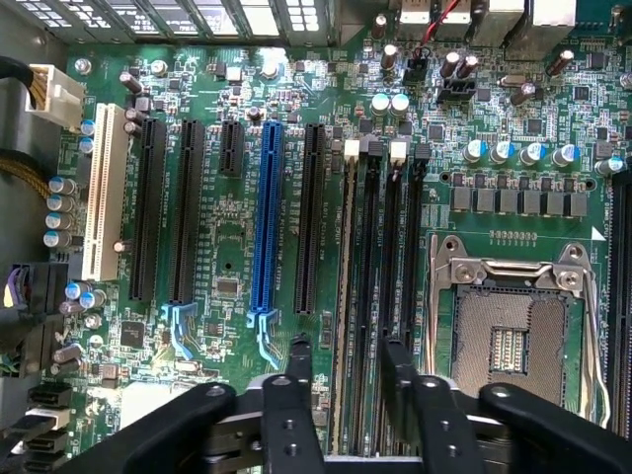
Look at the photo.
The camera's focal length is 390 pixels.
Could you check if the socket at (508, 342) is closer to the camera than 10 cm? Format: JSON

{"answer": false}

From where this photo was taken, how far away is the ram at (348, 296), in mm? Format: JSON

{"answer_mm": 184}

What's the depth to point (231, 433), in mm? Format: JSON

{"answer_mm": 98}

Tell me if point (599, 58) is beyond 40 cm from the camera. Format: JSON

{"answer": false}

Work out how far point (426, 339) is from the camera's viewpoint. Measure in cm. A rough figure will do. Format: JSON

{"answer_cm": 18}

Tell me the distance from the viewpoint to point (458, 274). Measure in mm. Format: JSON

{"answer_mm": 177}

